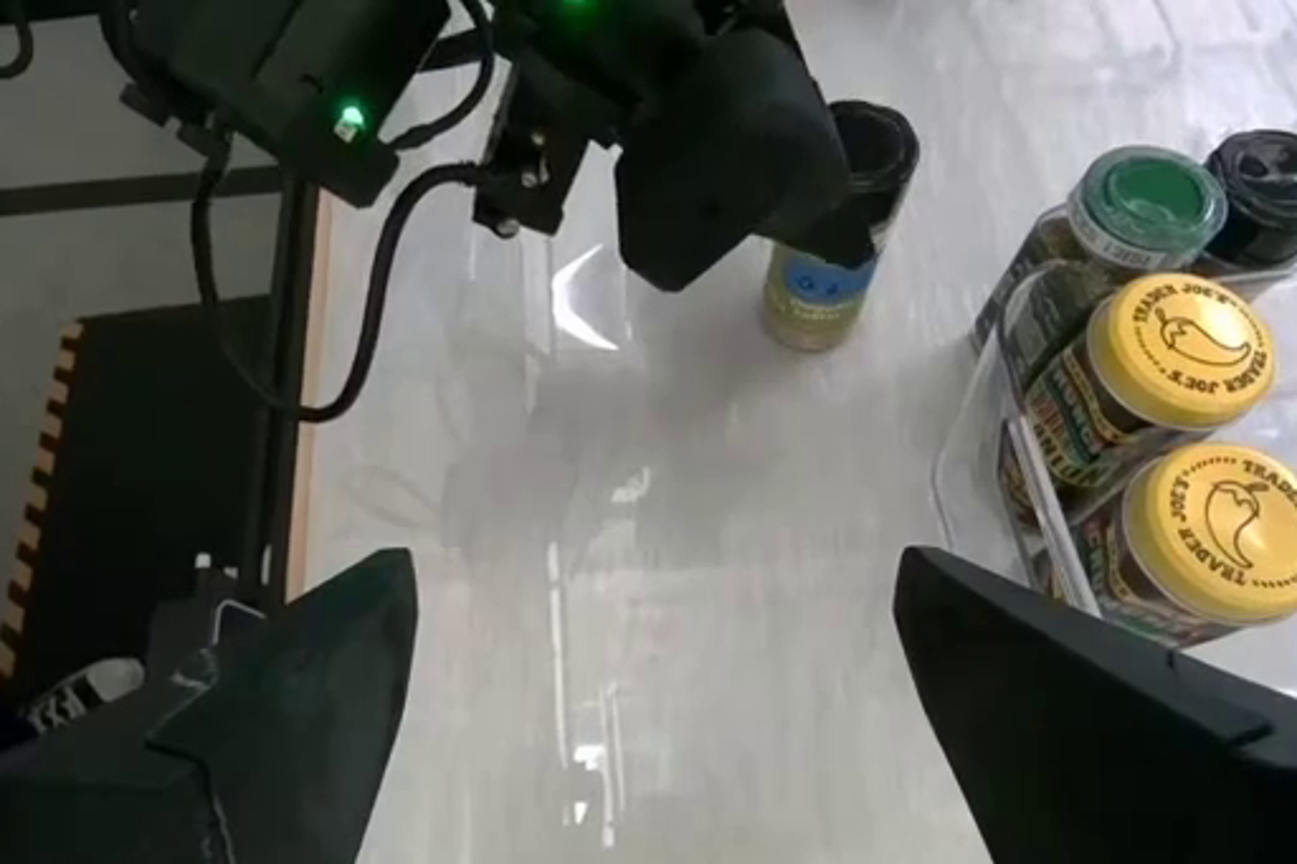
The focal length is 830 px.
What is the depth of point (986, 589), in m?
0.09
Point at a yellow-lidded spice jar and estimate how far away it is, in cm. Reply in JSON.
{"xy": [1164, 371], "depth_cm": 23.8}
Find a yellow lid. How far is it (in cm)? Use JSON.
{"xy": [1229, 535], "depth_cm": 21.8}
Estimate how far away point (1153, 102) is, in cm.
42.7
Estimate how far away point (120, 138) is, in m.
1.64
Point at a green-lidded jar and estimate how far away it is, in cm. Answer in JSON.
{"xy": [1141, 216], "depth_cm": 27.0}
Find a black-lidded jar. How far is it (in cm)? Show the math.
Location: (1280, 176)
Endpoints: (1268, 270), (1287, 132)
Size in the image = √((1287 − 1268)² + (270 − 132)²) = 139 px
True size ≈ 4.9 cm
Distance = focal length × true size / size in the image = 830 × 4.9 / 139 = 29.3 cm
